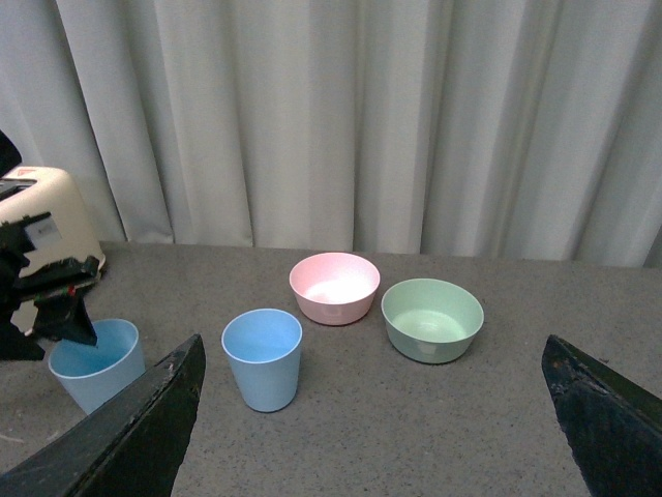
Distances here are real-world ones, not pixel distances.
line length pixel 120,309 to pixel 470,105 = 22.5 inches
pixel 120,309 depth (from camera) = 22.2 inches
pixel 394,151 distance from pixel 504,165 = 6.7 inches
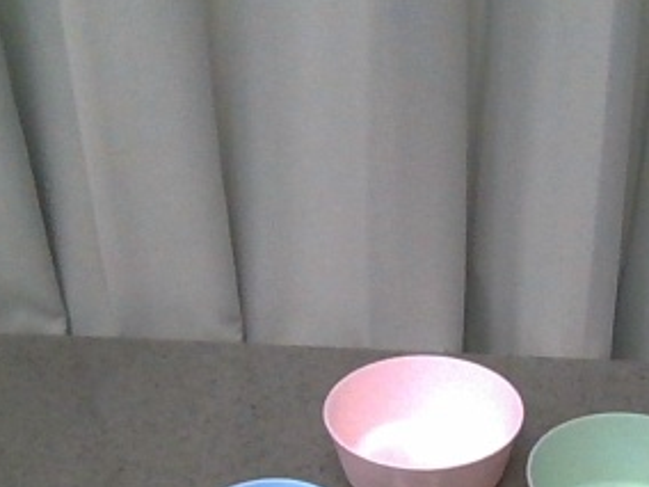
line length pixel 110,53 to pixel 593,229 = 13.5 inches
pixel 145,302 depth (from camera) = 28.0 inches
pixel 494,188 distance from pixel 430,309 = 4.0 inches
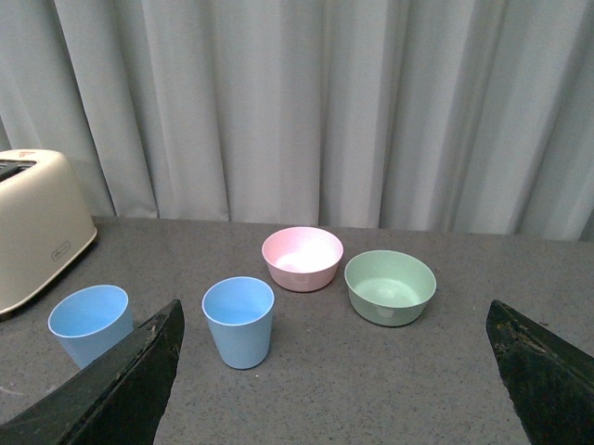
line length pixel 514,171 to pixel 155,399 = 27.2 inches
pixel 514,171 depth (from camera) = 24.7 inches
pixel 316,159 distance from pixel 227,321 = 13.3 inches
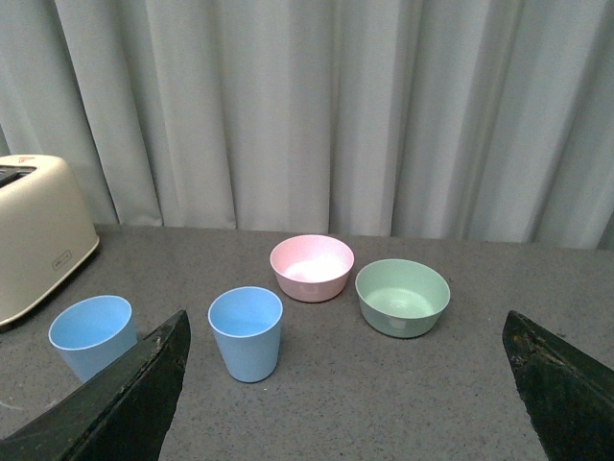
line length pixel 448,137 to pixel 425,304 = 10.9 inches
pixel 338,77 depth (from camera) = 23.3 inches
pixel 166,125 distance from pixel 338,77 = 11.0 inches
